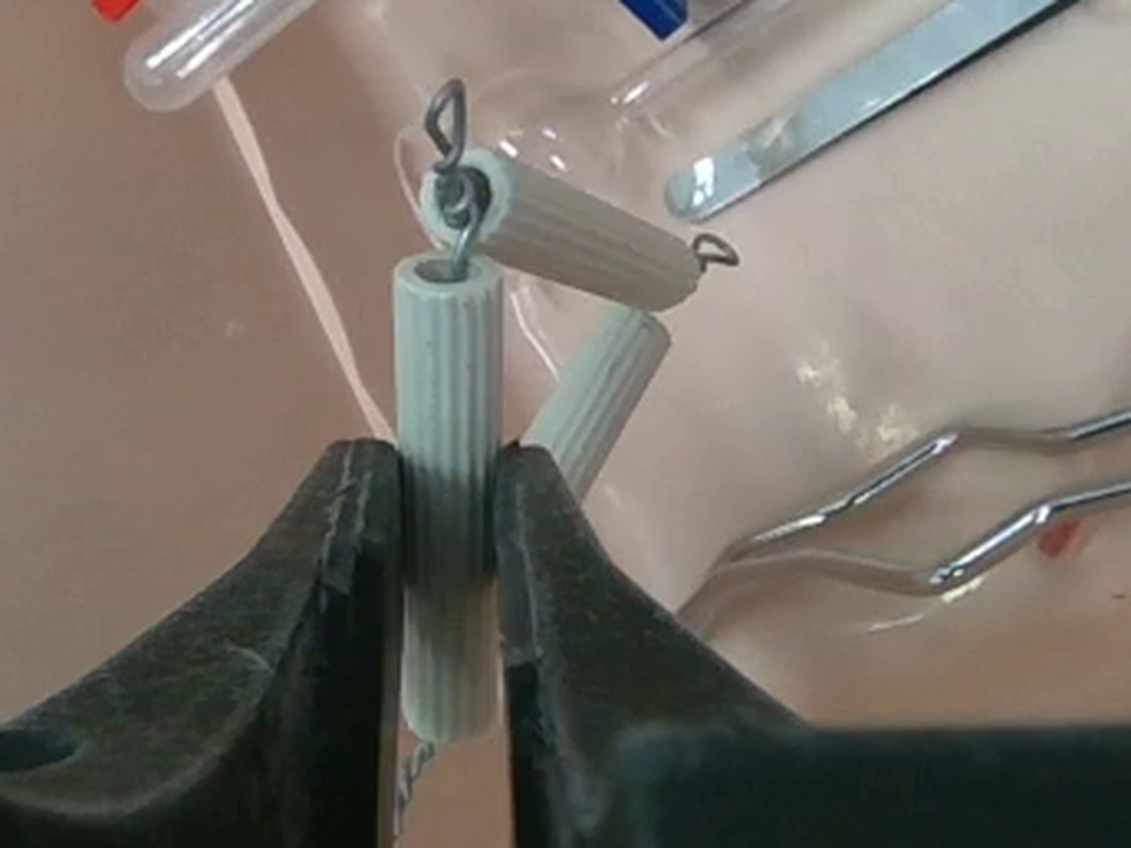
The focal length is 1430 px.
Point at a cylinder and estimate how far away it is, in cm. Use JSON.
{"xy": [448, 307], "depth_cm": 13.2}
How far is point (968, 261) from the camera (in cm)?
22.8
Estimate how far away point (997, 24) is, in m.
0.22
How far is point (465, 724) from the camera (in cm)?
13.9
